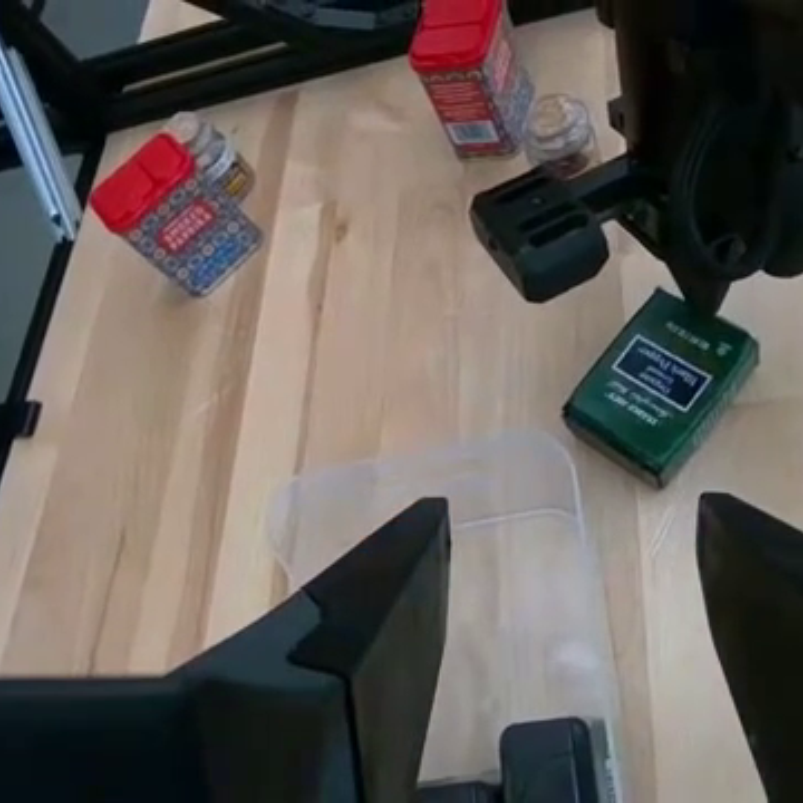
Q1. gripper cam: up or down to line up with the container at <529, 668>? Format: JSON
A1. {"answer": "down"}

Q2. How far does the camera sit from the container at <529, 668> in cm? Format: JSON
A2. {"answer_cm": 33}

